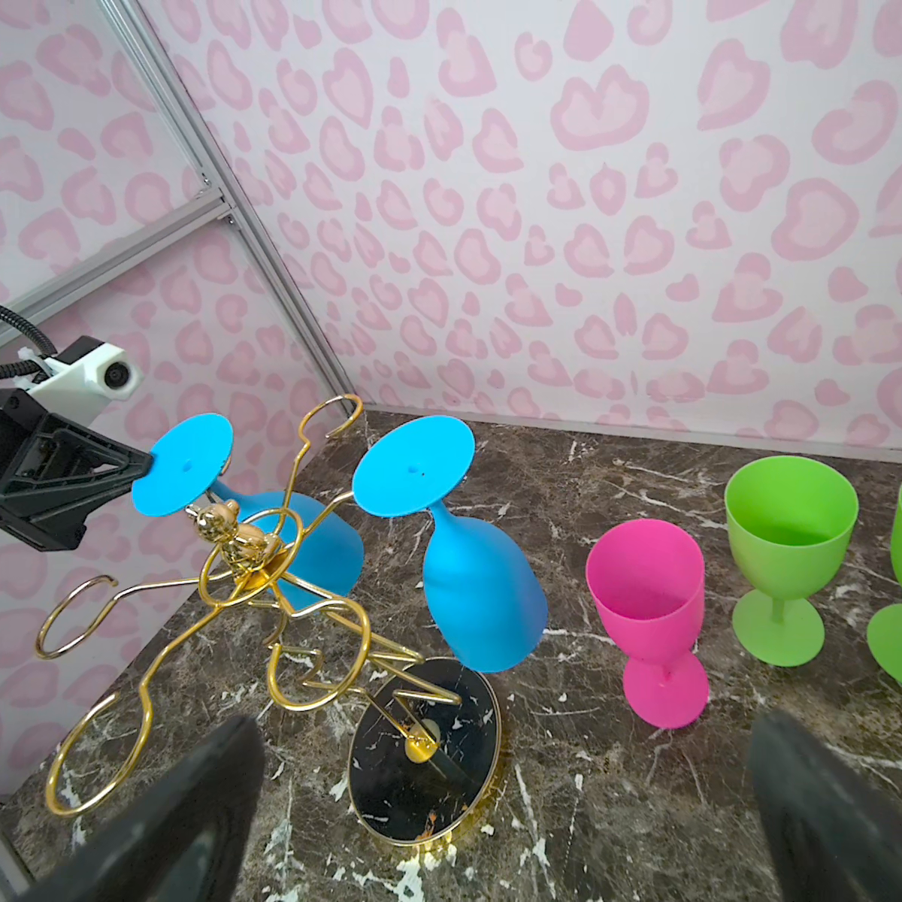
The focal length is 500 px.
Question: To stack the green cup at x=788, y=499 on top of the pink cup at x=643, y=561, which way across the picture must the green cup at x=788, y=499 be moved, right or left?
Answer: Left

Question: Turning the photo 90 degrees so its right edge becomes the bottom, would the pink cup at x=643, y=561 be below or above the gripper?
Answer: Below

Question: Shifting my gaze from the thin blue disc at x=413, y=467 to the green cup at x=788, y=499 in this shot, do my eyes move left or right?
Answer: Right

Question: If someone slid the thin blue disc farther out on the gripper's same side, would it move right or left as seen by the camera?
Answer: Left

